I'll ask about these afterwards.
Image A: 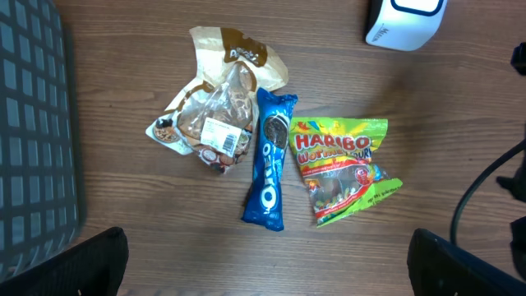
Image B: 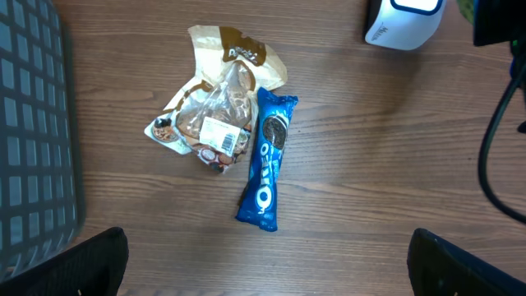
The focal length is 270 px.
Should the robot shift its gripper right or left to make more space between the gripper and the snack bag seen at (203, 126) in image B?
right
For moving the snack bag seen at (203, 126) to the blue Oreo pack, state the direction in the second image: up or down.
down
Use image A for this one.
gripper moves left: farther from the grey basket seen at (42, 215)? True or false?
false
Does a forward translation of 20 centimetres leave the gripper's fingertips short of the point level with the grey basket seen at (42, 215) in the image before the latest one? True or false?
false
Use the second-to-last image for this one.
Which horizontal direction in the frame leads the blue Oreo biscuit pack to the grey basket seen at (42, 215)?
left
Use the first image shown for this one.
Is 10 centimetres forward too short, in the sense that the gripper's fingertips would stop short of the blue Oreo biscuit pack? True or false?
true
